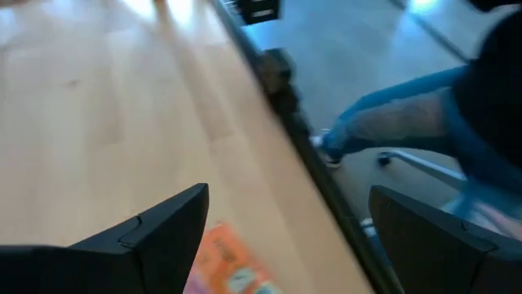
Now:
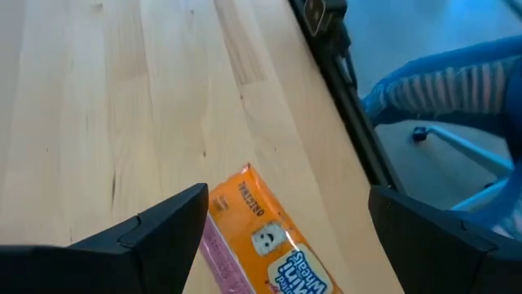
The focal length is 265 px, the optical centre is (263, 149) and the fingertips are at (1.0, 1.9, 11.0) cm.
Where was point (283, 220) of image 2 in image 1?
[252, 263]
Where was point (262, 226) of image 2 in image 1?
[234, 270]
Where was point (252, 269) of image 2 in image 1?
out of view
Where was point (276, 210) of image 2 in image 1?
[247, 255]
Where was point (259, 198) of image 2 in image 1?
[231, 247]
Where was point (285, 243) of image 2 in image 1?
[254, 282]
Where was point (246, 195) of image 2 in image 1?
[220, 247]
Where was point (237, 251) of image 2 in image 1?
[214, 291]
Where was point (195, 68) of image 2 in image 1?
[168, 130]
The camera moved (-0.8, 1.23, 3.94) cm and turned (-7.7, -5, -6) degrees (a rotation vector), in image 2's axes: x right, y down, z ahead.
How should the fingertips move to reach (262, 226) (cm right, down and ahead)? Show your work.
Same point in image 1: (234, 270)
Lens distortion: small
Without the rotation = (234, 270) rotated by (7.7, 5, 6) degrees = (248, 226)
Shift in x = 248 - 262 = -14 px
Pixels from centre = 248 - 263 = -15 px
Depth = (focal length × move right - pixels from centre × move ahead) / shift = (265 × (-0.8) - (-15) × 3.94) / (-14) = (-212 - (-59.1)) / (-14) = -152.9 / (-14) = 10.9 cm
Right of the camera = (x - centre x) × depth / focal length = (262 - 263) × 10.9 / 265 = 0.0 cm
Down from the camera = (y - centre y) × depth / focal length = (226 - 149) × 10.9 / 265 = 3.2 cm
Offset = (right, down, depth) - fingertips = (0.0, 3.2, 10.9) - (1.0, 1.9, 11.0) = (-1.0, 1.3, -0.1) cm
Between the fingers? maybe
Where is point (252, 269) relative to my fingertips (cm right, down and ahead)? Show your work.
Same point in image 1: out of view, so can't triangulate
Depth ≈ 10.6 cm
Right of the camera = (x - centre x) × depth / focal length = (252 - 263) × 10.6 / 265 = -0.4 cm
Down from the camera = (y - centre y) × depth / focal length = (269 - 149) × 10.6 / 265 = 4.8 cm
Offset = (right, down, depth) - fingertips = (-0.4, 4.8, 10.6) - (1.0, 1.9, 11.0) = (-1.4, 2.9, -0.4) cm
Between the fingers? no
